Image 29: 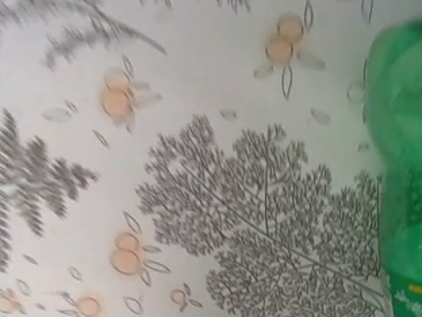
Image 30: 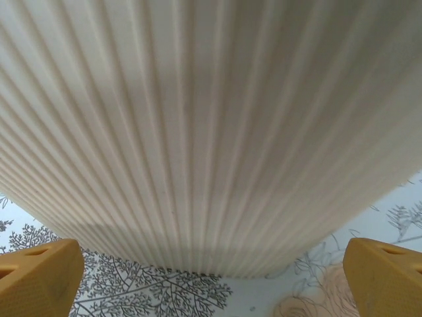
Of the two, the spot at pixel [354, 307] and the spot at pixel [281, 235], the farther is the spot at pixel [354, 307].
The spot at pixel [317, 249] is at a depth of 17.6 centimeters.
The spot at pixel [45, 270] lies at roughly 7.5 centimeters from the camera.
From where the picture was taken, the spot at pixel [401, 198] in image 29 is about 16.4 centimeters away.
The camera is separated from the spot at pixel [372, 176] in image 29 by 19.9 centimeters.
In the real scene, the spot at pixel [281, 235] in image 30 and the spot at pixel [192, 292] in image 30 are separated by 8.0 centimeters, point to point.
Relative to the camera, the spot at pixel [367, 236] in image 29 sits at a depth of 20.1 centimeters.
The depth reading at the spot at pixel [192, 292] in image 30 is 15.4 centimeters.
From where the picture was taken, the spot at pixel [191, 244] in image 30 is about 11.9 centimeters away.
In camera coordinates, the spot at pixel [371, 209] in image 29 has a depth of 19.9 centimeters.
